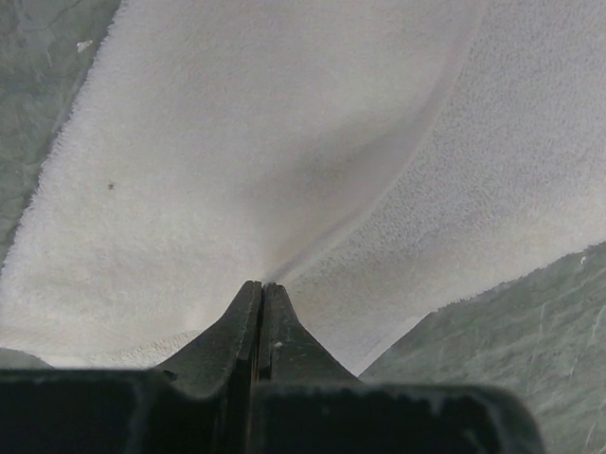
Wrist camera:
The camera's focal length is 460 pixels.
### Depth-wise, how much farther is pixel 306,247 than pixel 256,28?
4 cm

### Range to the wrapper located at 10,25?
wrapper not found

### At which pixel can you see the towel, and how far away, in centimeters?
262,140, 16 cm

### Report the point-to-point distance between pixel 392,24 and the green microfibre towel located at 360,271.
not in the image

